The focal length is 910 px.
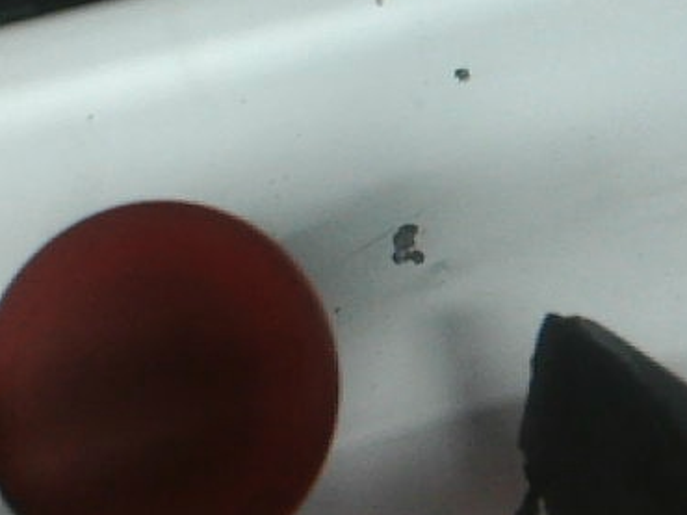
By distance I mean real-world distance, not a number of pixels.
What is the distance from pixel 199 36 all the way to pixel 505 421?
0.092 metres

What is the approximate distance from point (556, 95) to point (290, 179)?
54 millimetres

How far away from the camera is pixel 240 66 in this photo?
176 mm

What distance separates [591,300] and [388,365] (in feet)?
0.129

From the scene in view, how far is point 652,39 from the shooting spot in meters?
0.183

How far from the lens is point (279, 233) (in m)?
0.172

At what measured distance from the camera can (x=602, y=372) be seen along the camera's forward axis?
101 mm

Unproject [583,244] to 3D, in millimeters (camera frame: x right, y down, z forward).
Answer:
(45, -3, 176)

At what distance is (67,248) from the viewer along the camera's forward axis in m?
0.095

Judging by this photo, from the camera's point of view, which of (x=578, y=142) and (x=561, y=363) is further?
(x=578, y=142)

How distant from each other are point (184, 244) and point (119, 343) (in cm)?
1.2

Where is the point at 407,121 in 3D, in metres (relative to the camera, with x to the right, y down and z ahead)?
(0.012, -0.026, 0.177)

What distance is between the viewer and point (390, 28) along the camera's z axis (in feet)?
0.589

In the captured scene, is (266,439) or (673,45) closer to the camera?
(266,439)

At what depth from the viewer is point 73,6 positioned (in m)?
0.176

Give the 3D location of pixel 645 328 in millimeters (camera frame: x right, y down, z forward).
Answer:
(55, 12, 174)

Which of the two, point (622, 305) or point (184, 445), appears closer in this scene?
point (184, 445)

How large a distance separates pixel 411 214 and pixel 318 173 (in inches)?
0.76

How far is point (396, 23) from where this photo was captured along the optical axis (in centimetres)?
18.0

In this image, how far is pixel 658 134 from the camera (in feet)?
0.592
